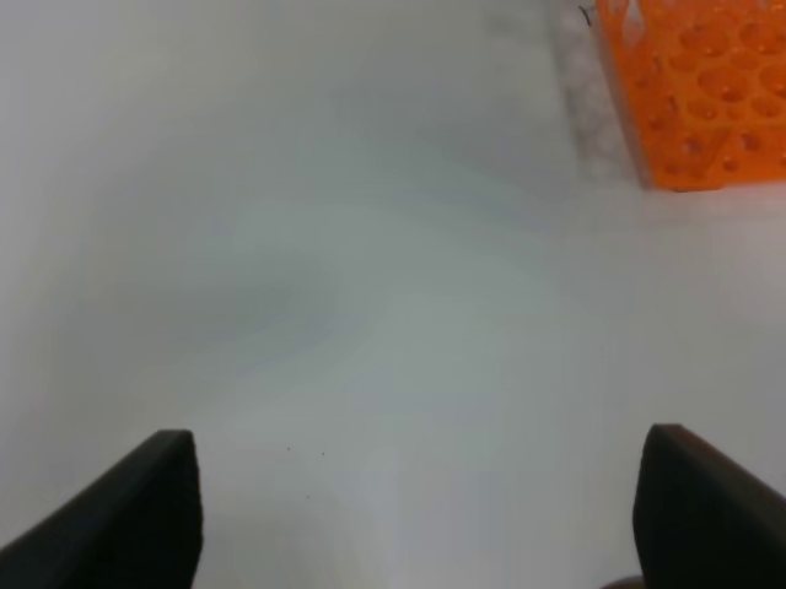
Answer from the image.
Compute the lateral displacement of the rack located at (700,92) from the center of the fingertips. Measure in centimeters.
16.4 to the right
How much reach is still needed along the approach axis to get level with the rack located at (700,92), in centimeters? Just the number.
32.4
